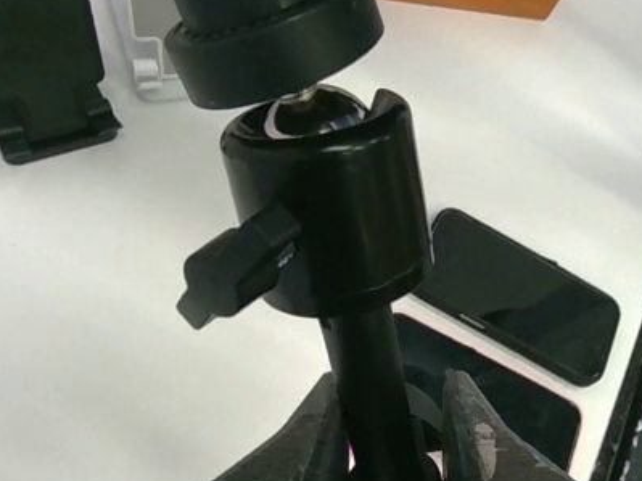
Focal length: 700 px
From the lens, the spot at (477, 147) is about 53.4 cm away.
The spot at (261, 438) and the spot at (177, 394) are 5.3 cm apart.
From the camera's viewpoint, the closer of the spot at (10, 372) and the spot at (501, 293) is the spot at (10, 372).
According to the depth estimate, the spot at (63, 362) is 39.8 cm from the camera.
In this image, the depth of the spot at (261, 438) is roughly 39.6 cm.
